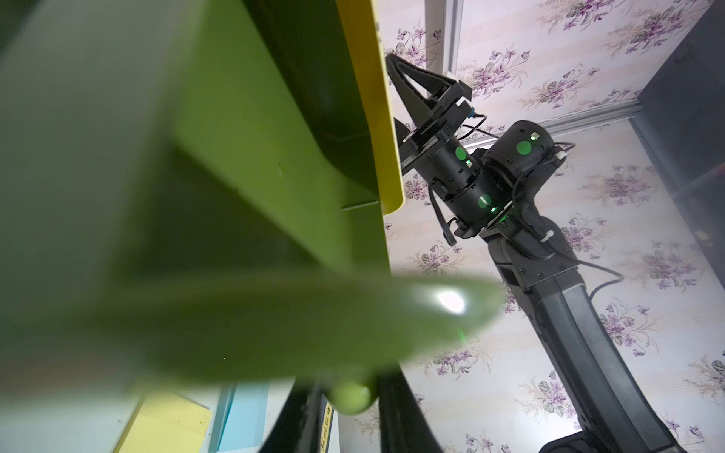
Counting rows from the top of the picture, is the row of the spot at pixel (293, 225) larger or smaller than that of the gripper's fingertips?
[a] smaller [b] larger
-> [a] smaller
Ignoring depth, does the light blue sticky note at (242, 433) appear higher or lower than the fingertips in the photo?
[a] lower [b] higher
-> [a] lower
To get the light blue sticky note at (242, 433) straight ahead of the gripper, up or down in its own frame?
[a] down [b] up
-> [a] down
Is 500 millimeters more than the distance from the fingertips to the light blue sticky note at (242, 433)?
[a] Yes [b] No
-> [a] Yes
